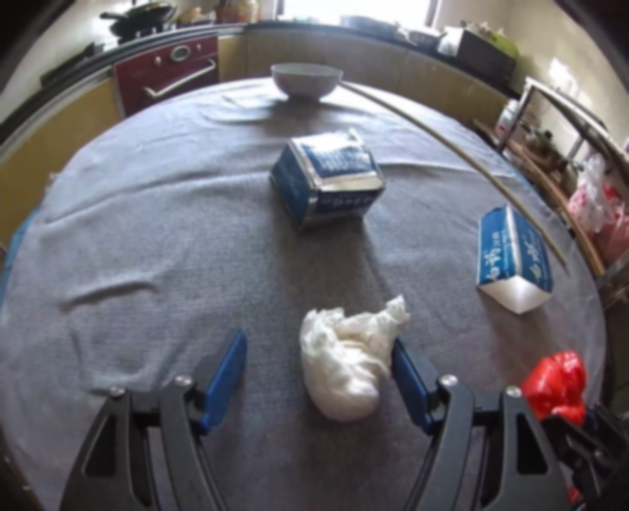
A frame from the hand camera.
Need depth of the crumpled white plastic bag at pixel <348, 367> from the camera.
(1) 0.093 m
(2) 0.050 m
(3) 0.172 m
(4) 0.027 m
(1)
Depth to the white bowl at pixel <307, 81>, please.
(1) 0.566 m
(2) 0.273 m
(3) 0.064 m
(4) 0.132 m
(2)
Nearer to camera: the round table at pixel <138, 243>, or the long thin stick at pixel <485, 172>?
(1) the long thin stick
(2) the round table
(2)
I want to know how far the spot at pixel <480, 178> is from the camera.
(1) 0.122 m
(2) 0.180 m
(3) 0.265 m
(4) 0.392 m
(3)
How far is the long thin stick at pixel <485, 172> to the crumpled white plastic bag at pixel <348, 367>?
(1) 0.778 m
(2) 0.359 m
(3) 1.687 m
(2)
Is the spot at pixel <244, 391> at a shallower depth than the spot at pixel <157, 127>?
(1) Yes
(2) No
(1)
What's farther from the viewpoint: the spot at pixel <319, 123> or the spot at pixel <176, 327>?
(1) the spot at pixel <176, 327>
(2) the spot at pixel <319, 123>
(2)
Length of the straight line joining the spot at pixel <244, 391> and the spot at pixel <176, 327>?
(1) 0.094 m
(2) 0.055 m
(2)
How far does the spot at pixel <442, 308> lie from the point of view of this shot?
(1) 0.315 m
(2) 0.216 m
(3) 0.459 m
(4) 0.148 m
(4)
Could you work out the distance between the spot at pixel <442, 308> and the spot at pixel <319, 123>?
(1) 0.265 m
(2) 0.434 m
(1)
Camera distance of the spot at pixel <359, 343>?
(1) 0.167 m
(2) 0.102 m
(2)
